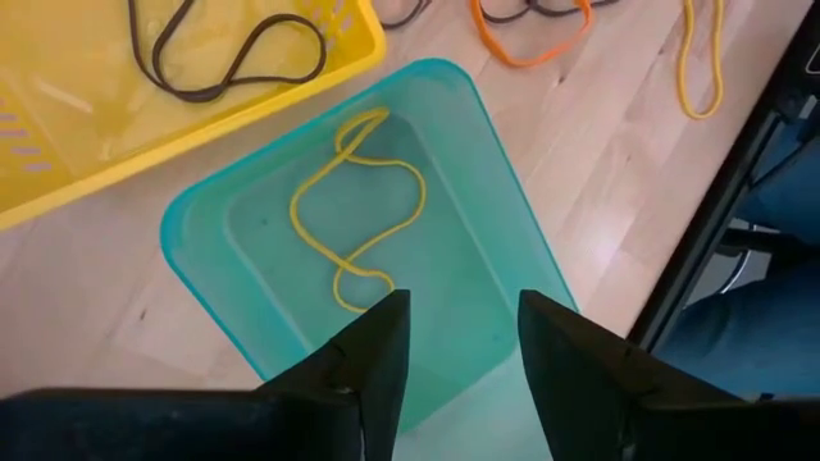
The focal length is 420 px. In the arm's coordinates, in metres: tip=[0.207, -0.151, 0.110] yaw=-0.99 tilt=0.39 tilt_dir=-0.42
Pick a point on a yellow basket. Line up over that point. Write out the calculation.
Yellow basket: pixel (92, 126)
Where the gripper would land: (358, 241)
Offset right in the image ≈ -0.117 m
Offset up in the image ≈ 0.057 m
Image right, in the arm's axes = (cos(yaw), sin(yaw)) = (cos(-0.99), sin(-0.99)) = (0.549, -0.836)
Image up, in the arm's axes = (-sin(yaw), cos(yaw)) = (0.836, 0.549)
Move = offset right × image right + offset up × image up = -0.117 × (0.549, -0.836) + 0.057 × (0.836, 0.549) = (-0.017, 0.129) m
Goal = tip + move = (0.207, -0.151) + (-0.017, 0.129) = (0.190, -0.022) m
Distance to move = √((-0.017)² + 0.129²) = 0.130 m
Lined up already (within 0.02 m)? 0.130 ≥ 0.02, so no
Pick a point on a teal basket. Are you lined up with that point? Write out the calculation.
Teal basket: pixel (470, 255)
Where the gripper would land: (358, 241)
Offset right in the image ≈ 0.066 m
Offset up in the image ≈ -0.011 m
Image right, in the arm's axes = (cos(yaw), sin(yaw)) = (cos(-0.99), sin(-0.99)) = (0.549, -0.836)
Image up, in the arm's axes = (-sin(yaw), cos(yaw)) = (0.836, 0.549)
Move = offset right × image right + offset up × image up = 0.066 × (0.549, -0.836) + (-0.011) × (0.836, 0.549) = (0.027, -0.061) m
Goal = tip + move = (0.207, -0.151) + (0.027, -0.061) = (0.234, -0.212) m
Distance to move = √(0.027² + (-0.061)²) = 0.067 m
Lined up (within 0.02 m)? 0.067 ≥ 0.02, so no
